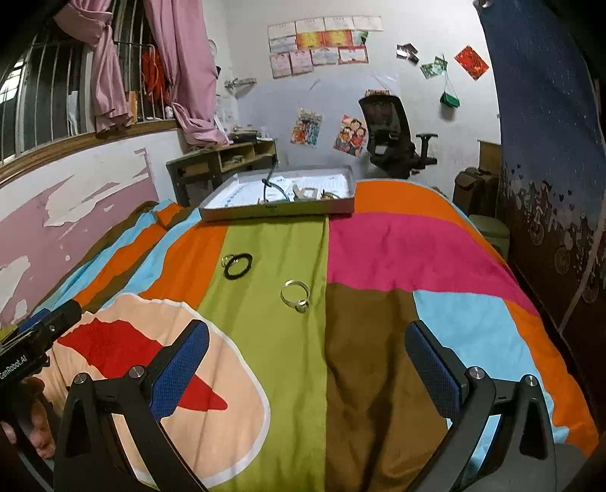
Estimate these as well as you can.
### Along the viewing direction, how far away is the shallow grey tray located at [277, 210]? Use a full sentence.
The camera is 45.5cm from the shallow grey tray located at [277, 210].

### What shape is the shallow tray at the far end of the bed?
Rectangular

### Please report the distance between the lens and the striped bedspread located at [379, 257]. Tell me briefly.
Approximately 38.5cm.

### distance from camera to point [161, 184]? Tell me briefly.
Approximately 118.6cm.

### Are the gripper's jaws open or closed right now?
The gripper is open.

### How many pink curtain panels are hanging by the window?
Two panels

